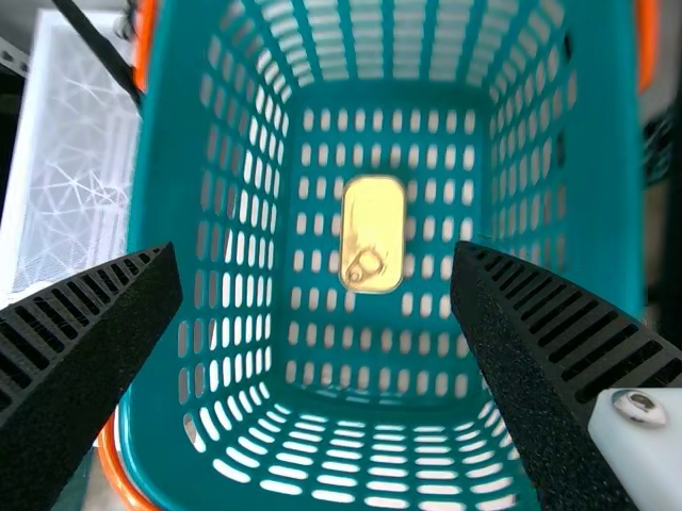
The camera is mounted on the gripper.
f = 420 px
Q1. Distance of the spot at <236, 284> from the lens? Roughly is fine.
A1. 13 in

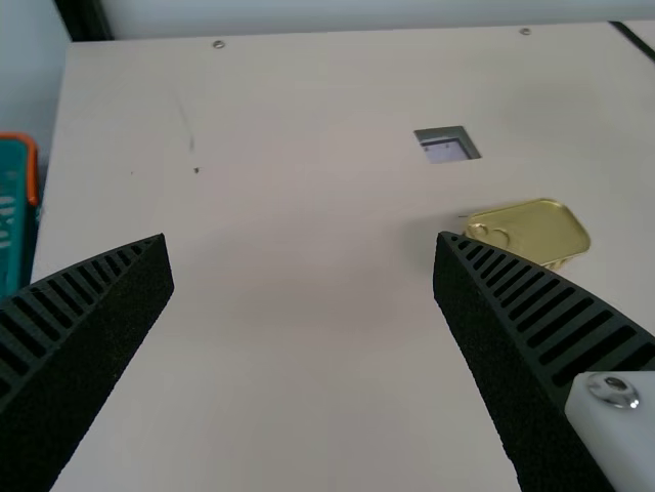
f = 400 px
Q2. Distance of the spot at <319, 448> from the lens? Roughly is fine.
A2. 10 in

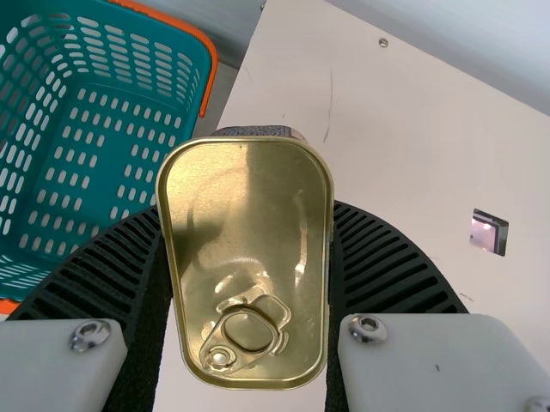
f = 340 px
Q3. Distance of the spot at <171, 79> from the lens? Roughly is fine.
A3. 21 in

